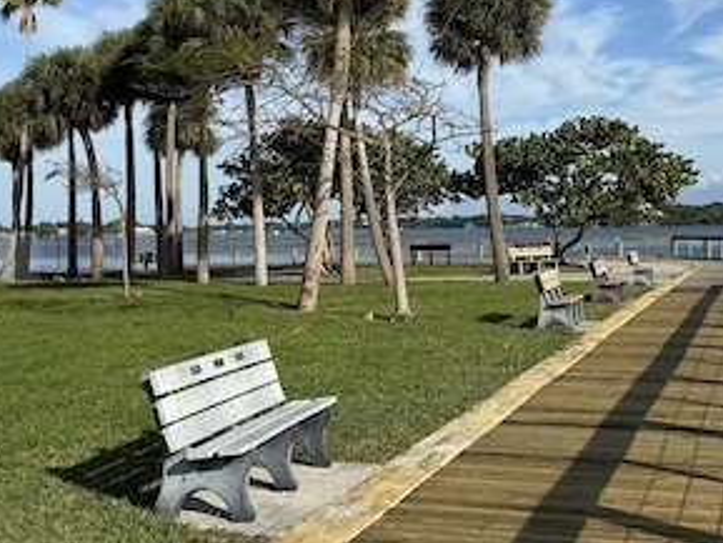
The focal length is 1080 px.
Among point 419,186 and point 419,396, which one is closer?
point 419,396

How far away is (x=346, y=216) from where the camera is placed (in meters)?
30.0

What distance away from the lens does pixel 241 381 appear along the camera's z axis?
6881mm

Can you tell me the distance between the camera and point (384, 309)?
67.3ft

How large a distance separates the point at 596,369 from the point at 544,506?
5.77 metres

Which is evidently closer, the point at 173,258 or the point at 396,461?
the point at 396,461

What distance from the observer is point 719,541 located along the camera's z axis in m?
5.52

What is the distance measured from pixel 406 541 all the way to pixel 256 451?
981 mm

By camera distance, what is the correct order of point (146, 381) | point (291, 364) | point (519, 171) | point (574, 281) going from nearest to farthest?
1. point (146, 381)
2. point (291, 364)
3. point (574, 281)
4. point (519, 171)

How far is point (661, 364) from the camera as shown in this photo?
12.0 metres

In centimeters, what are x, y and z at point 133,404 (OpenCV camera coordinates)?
(-208, 119, 1000)

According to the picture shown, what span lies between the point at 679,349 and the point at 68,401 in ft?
23.8

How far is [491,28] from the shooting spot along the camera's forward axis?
30613mm

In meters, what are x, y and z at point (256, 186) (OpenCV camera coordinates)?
(-2.86, -2.33, 29.21)

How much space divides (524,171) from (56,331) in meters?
30.5

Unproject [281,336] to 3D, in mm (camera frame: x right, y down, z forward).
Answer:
(-1168, 925, 15873)

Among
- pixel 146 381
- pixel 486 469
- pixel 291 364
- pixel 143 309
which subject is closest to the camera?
pixel 146 381

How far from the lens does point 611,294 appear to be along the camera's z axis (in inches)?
802

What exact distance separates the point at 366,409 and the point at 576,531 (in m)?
3.87

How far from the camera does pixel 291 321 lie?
60.1ft

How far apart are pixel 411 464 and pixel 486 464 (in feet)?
1.64

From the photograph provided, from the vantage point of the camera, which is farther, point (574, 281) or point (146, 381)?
point (574, 281)

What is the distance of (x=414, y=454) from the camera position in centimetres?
758
